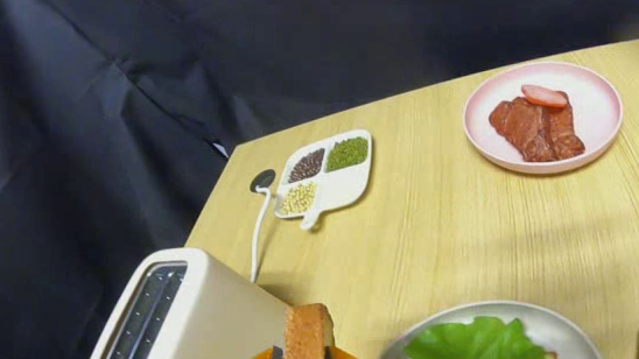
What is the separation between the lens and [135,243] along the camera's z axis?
36.97 inches

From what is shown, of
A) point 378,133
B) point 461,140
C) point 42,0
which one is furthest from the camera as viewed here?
point 42,0

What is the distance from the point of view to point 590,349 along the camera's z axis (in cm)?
19.7

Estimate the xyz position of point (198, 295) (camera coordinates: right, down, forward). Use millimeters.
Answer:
(-96, 105, 281)

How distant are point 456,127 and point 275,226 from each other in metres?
0.31

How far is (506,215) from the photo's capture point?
36.4 centimetres

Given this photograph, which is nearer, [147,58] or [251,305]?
[251,305]

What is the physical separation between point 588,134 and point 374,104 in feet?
1.23

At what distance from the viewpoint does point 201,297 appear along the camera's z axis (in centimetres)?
28.2

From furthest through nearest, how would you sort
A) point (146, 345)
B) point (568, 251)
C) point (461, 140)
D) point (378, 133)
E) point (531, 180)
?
point (378, 133), point (461, 140), point (531, 180), point (568, 251), point (146, 345)

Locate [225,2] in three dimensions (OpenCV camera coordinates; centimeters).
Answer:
(-18.2, -40.7, 67.3)

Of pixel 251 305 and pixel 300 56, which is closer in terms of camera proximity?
pixel 251 305

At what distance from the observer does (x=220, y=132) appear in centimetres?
100.0

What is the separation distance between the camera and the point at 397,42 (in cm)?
63.6

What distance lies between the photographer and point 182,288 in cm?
28.6

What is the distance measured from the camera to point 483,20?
53.5 cm

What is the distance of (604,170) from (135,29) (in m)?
0.99

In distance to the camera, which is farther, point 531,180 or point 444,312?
point 531,180

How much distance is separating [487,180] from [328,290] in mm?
234

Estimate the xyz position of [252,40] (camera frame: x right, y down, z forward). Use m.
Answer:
(-0.137, -0.336, 0.745)

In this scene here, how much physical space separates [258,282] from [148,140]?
66.2 cm

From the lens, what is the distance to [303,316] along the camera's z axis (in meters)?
0.16

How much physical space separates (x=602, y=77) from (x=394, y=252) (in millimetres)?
360
